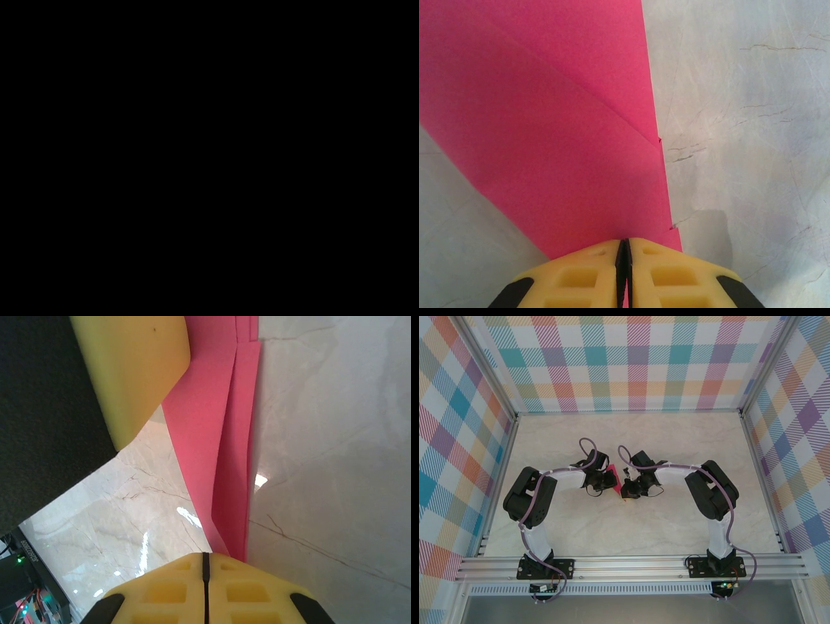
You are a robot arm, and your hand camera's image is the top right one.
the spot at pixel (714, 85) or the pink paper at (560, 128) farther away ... the spot at pixel (714, 85)
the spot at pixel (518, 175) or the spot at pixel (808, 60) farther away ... the spot at pixel (808, 60)
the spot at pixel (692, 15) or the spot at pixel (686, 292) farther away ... the spot at pixel (692, 15)
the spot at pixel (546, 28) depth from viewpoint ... 3 inches
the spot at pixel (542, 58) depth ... 3 inches
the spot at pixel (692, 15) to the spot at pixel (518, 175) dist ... 3 inches
